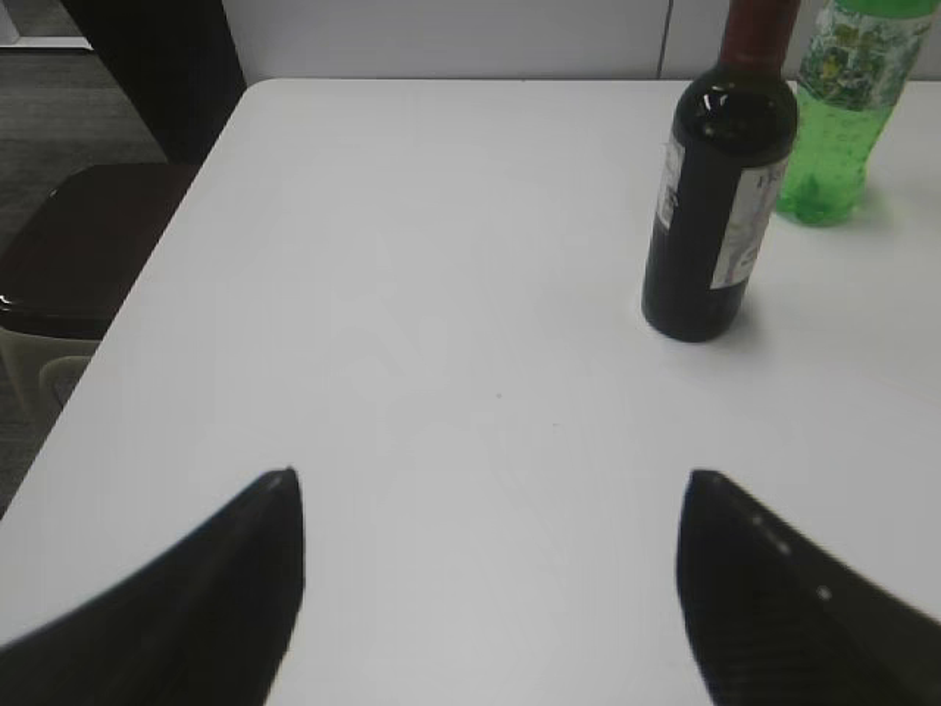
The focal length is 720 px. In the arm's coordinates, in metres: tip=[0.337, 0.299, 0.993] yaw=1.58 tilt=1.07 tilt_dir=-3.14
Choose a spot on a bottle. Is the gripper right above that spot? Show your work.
Bottle: pixel (732, 131)
Spot straight below the gripper: below the image
Gap right in the image ≈ 0.114 m
Gap up in the image ≈ 0.235 m
Image right, in the arm's axes = (cos(yaw), sin(yaw)) = (cos(1.58), sin(1.58)) = (-0.009, 1.000)
Image up, in the arm's axes = (-sin(yaw), cos(yaw)) = (-1.000, -0.009)
Move = gap right × image right + gap up × image up = 0.114 × (-0.009, 1.000) + 0.235 × (-1.000, -0.009) = (-0.236, 0.112) m
New position = tip + move = (0.337, 0.299) + (-0.236, 0.112) = (0.101, 0.411) m
Distance to move = √((-0.236)² + 0.112²) = 0.261 m
Lined up (within 0.02 m)? 0.261 ≥ 0.02, so no
